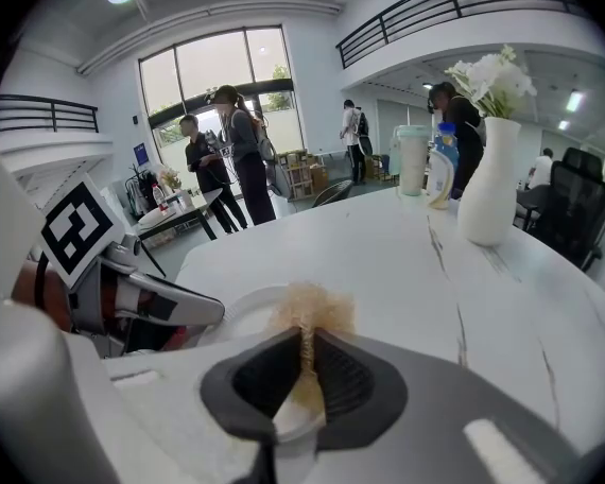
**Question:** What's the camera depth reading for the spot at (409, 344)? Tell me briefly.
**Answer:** Close to 0.112 meters.

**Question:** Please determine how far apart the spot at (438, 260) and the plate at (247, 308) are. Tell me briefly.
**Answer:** Roughly 0.266 meters in a straight line.

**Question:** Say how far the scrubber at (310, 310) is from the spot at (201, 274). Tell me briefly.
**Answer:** Straight line: 0.242 meters.

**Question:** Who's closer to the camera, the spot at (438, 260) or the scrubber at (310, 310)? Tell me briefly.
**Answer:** It looks like the scrubber at (310, 310) is nearer.

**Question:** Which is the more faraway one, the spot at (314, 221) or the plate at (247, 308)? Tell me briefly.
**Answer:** The spot at (314, 221).

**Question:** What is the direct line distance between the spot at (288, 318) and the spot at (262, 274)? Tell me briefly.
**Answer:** Close to 0.127 meters.

